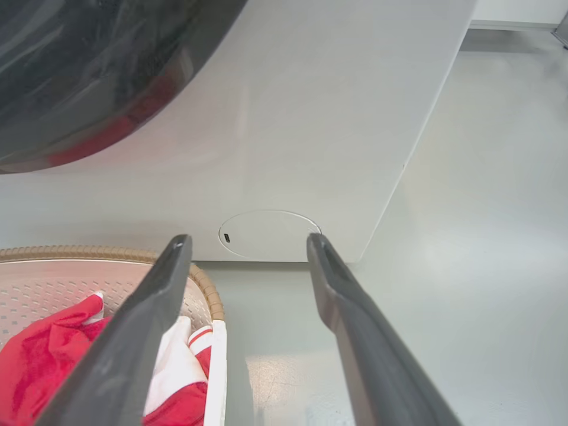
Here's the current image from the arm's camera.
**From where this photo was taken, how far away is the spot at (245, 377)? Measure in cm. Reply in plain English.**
The spot at (245, 377) appears at a camera distance of 31.0 centimeters.

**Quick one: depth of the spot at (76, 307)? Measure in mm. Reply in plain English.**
The spot at (76, 307) has a depth from the camera of 271 millimeters.

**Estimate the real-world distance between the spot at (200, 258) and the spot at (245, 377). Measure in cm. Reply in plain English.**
In the real scene, the spot at (200, 258) and the spot at (245, 377) are separated by 15.8 centimeters, point to point.

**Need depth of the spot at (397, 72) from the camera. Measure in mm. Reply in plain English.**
Relative to the camera, the spot at (397, 72) sits at a depth of 202 millimeters.

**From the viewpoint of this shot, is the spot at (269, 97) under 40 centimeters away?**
Yep.

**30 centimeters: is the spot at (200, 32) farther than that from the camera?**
Nope.

